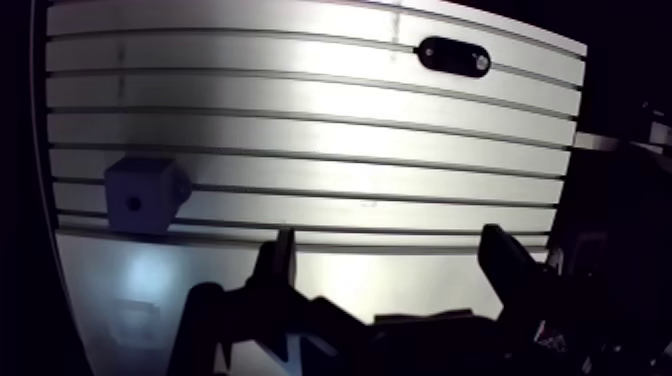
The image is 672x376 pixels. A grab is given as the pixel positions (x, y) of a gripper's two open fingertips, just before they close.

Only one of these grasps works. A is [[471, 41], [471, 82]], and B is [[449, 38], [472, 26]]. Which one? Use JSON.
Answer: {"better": "A", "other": "misses"}

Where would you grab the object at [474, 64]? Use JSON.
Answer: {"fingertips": [[469, 76], [470, 45]]}

